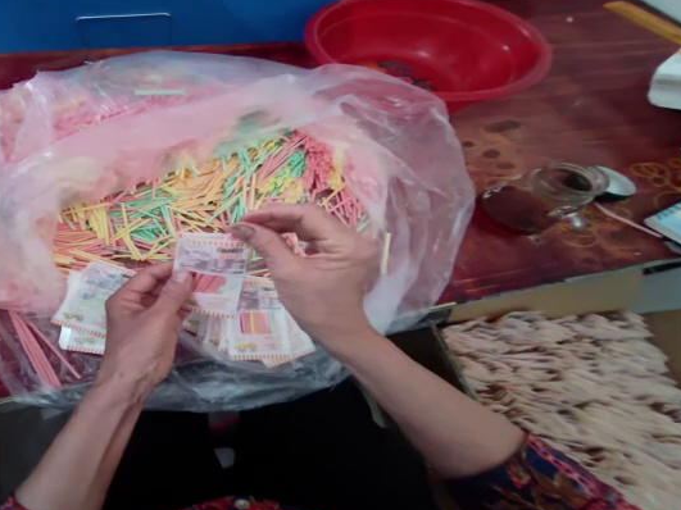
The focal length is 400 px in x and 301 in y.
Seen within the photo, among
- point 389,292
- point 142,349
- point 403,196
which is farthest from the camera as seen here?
point 403,196

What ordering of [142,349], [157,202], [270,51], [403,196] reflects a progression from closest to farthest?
[142,349] → [157,202] → [403,196] → [270,51]

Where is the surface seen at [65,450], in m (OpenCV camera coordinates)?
(-0.179, 0.186, 0.235)

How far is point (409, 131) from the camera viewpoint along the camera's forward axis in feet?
1.733

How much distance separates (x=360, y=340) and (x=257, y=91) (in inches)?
13.48

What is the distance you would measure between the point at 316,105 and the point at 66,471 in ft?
1.749

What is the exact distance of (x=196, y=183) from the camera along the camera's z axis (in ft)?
1.555

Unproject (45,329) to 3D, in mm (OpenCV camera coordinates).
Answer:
(-291, 108, 344)

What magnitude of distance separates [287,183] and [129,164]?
0.209 metres

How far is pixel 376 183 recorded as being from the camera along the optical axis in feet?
1.825

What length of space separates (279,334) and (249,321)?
34 mm

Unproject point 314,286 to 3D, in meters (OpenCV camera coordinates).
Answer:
(-0.016, 0.027, 0.278)

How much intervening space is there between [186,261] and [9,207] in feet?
0.581

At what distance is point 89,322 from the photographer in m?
0.351

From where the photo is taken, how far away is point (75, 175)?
325 mm

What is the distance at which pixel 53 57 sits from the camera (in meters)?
0.543

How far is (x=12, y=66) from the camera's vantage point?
0.507m

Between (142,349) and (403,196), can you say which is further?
(403,196)

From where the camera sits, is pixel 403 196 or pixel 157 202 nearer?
pixel 157 202

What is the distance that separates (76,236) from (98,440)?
0.897 ft

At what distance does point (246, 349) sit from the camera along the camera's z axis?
38.3cm

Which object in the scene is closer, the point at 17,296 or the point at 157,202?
the point at 17,296

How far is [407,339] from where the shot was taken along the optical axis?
2.182 feet
